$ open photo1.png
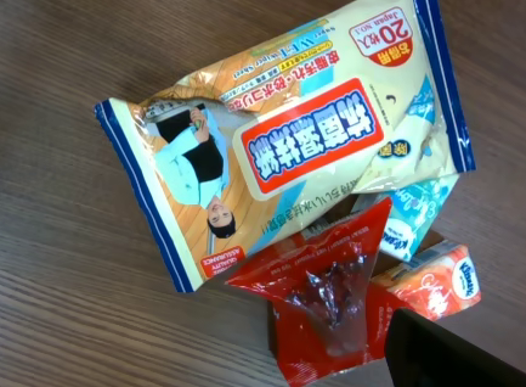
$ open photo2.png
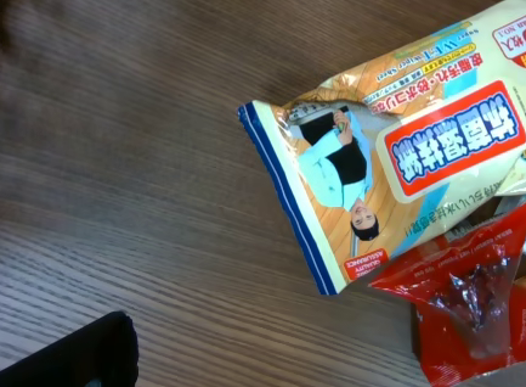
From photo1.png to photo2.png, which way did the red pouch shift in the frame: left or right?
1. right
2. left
1

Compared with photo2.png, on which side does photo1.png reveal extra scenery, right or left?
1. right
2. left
1

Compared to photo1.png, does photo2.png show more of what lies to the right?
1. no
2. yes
1

